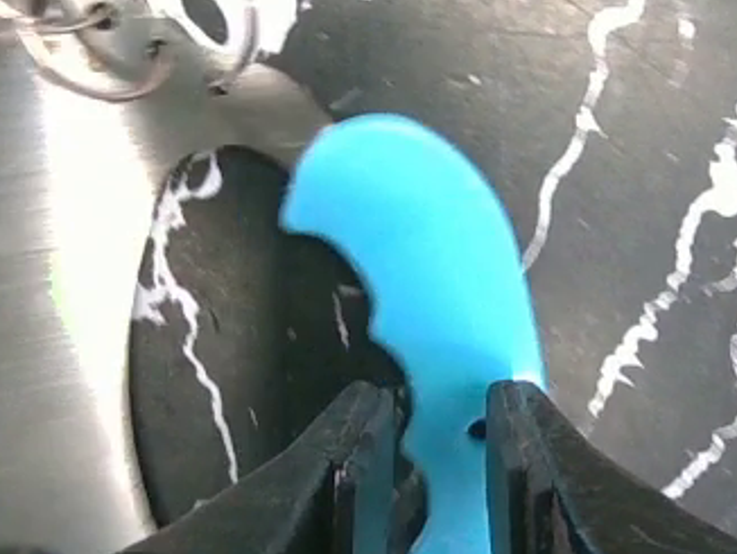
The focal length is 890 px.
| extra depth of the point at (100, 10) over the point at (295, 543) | 6.2 centimeters |
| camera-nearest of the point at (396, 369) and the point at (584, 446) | the point at (584, 446) |
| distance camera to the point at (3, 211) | 14.8 centimeters |
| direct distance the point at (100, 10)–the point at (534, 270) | 8.2 centimeters |
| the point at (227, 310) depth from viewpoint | 15.6 centimeters |
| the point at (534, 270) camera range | 15.5 centimeters |
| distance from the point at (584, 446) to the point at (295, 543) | 4.1 centimeters |
